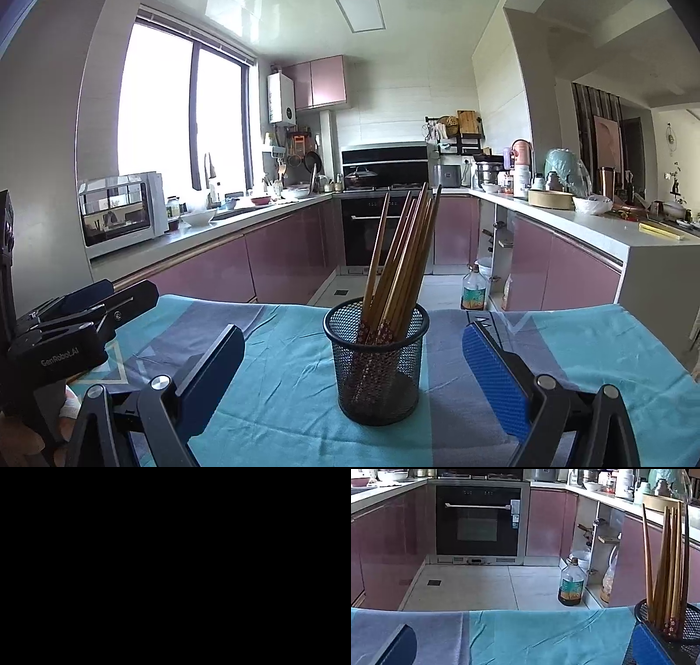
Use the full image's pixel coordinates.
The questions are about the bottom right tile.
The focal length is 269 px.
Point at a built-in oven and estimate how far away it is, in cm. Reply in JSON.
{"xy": [479, 525], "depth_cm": 233.9}
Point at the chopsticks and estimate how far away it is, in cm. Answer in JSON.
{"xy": [667, 565], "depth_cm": 28.5}
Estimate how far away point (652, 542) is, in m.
1.118
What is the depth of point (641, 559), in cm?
122.4
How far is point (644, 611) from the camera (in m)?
0.271
